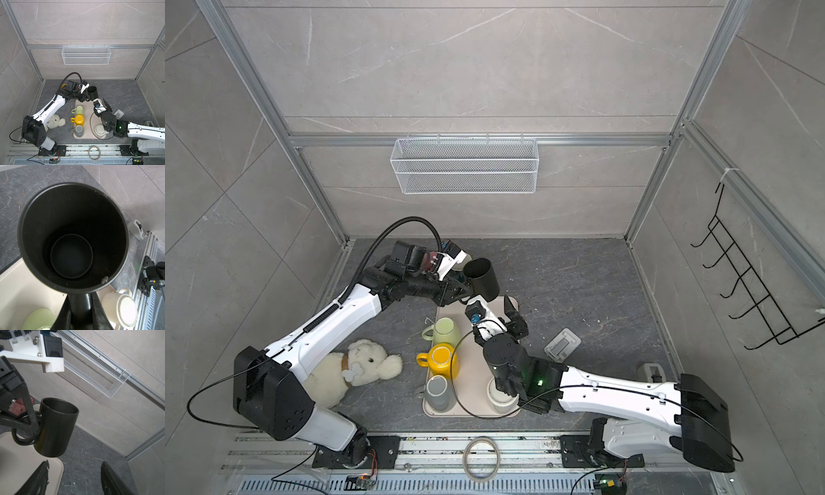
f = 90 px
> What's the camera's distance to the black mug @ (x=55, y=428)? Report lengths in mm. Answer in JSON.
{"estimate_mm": 160}
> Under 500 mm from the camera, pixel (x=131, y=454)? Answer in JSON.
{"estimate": false}
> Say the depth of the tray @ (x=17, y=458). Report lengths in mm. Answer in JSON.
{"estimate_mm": 307}
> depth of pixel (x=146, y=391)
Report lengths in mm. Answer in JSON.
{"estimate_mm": 541}
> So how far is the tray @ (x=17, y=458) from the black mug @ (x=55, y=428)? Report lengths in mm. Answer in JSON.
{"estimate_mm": 265}
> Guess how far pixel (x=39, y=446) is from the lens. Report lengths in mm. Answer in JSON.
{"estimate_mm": 170}
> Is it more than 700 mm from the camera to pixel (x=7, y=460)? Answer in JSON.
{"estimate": false}
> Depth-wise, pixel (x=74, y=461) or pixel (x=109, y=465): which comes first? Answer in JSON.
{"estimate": "pixel (x=109, y=465)"}
